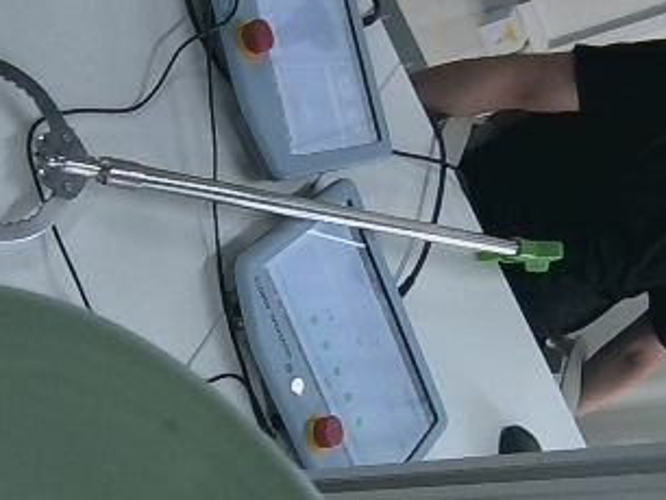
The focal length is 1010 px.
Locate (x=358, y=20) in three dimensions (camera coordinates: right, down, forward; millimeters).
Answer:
(27, -242, 1095)

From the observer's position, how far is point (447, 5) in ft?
8.432

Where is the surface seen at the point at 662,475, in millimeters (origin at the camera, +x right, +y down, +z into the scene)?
(142, 97, 426)

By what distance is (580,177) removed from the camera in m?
1.570

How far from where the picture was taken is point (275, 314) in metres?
0.905

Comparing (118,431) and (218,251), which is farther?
(218,251)

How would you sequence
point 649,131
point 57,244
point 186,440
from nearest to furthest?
point 186,440
point 57,244
point 649,131

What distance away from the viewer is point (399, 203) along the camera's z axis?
1.165 metres

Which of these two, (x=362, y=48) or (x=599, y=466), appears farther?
(x=362, y=48)

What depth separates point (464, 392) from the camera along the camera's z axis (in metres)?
1.214

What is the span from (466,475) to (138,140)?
1.531 ft

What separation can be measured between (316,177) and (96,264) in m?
0.305

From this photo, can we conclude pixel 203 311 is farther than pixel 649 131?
No

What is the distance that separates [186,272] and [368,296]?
9.20 inches

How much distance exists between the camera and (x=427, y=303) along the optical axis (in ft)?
3.872

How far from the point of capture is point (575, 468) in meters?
0.457

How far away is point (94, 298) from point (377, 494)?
34.2 centimetres

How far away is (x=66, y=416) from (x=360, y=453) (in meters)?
0.782

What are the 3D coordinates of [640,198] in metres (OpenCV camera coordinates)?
(0.471, -0.078, 1.541)

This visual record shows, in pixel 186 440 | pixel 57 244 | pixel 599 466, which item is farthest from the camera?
pixel 57 244

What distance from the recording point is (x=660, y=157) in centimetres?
151.3

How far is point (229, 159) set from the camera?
93.7 centimetres

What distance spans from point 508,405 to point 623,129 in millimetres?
498
